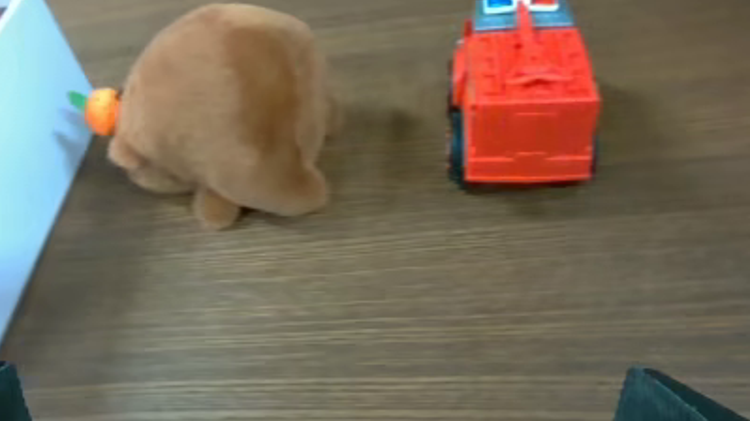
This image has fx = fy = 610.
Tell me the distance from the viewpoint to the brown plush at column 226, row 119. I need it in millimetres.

Roughly 258 mm

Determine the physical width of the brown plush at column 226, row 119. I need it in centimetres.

Roughly 9.6 cm

